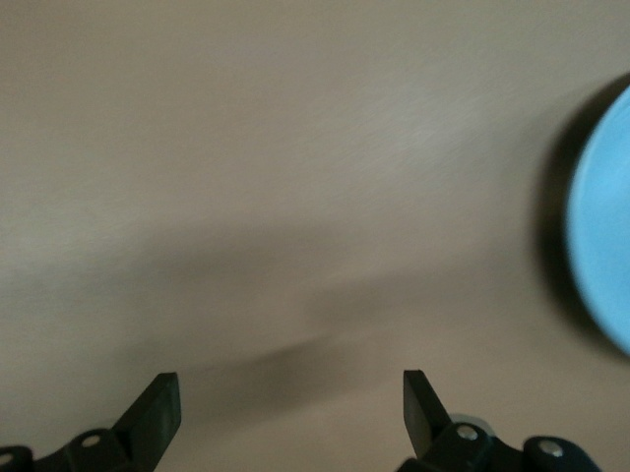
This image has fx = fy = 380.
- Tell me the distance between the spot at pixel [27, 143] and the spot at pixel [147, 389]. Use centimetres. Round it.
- 18 cm
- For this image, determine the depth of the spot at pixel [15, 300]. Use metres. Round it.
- 0.23 m
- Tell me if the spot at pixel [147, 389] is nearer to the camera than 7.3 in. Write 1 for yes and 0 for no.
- 1
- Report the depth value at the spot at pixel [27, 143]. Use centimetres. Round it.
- 22 cm
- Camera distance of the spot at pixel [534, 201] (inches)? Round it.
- 9 in
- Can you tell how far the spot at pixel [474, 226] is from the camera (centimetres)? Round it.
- 23 cm
